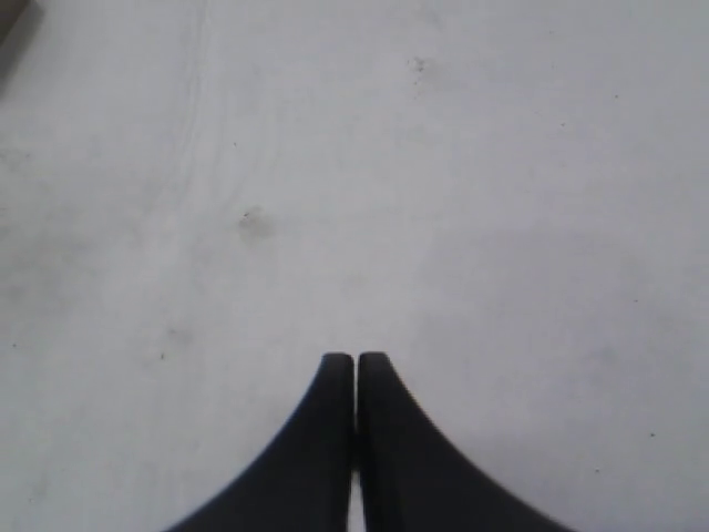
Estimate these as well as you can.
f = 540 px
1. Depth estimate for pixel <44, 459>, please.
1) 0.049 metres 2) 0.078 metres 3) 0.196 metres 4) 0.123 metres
3)
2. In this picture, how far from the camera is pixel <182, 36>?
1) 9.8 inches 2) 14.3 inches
2)
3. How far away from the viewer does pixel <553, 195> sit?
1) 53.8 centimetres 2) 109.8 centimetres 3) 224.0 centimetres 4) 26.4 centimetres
4)
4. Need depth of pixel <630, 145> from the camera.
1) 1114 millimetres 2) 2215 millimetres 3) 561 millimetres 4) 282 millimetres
4)
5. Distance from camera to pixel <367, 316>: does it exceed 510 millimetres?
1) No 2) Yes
1)
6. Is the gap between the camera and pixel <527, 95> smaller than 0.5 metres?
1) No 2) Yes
2)
